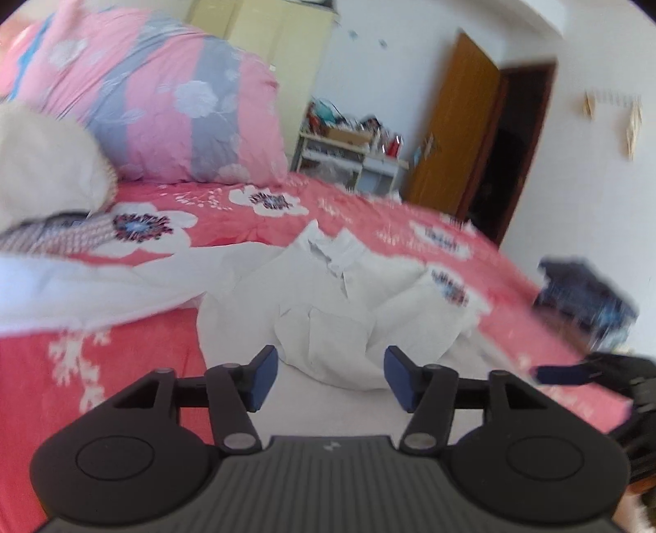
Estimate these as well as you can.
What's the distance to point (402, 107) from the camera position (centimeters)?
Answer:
228.3 centimeters.
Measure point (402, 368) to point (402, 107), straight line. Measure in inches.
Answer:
The distance is about 107.2 inches.
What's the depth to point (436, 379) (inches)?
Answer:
Roughly 3.5 inches from the viewpoint.
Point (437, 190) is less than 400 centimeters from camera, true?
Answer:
Yes.
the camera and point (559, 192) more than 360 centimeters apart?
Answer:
No.
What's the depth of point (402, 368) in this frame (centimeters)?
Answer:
The depth is 10.7 centimeters.
